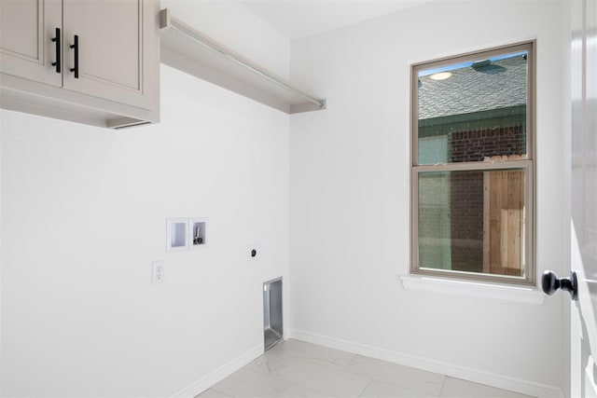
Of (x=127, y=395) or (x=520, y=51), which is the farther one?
(x=520, y=51)

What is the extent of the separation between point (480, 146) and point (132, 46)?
2.29m

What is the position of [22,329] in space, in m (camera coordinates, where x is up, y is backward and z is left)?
(-0.55, -1.50, 1.16)

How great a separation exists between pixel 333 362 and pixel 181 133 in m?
2.04

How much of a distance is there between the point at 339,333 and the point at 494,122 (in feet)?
6.72

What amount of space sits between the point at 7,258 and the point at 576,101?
6.68 feet

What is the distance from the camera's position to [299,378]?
99.7 inches

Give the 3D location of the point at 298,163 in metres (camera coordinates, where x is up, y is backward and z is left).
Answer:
(0.32, -3.22, 0.00)

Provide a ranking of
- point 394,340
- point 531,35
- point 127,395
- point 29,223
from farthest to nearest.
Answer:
1. point 394,340
2. point 531,35
3. point 127,395
4. point 29,223

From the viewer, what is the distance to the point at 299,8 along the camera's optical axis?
2.76 metres

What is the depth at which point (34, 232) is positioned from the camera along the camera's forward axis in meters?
1.54

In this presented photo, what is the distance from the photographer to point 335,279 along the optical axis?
3061 mm

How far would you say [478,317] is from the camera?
2.50 metres

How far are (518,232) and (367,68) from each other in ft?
5.45

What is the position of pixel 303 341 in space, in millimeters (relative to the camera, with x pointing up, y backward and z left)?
(-1273, -3184, -46)

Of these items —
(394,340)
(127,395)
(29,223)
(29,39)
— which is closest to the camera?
(29,39)

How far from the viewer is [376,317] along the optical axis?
2873 mm

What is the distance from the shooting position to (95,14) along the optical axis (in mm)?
1354

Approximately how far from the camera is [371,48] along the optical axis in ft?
9.48

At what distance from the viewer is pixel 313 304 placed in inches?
125

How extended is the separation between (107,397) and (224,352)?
862mm

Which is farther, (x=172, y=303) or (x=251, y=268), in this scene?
(x=251, y=268)

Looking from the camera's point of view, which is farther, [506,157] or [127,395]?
[506,157]
